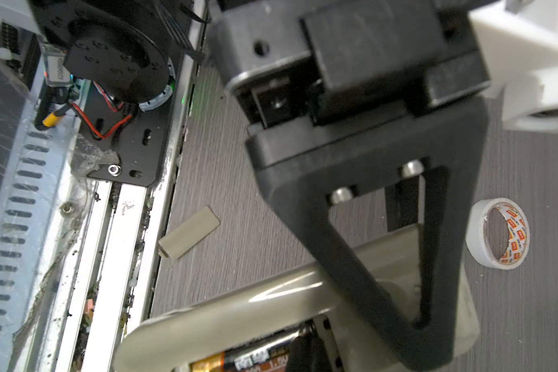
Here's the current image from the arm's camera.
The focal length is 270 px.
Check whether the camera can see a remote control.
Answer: Yes
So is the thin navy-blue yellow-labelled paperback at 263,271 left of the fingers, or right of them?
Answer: Not visible
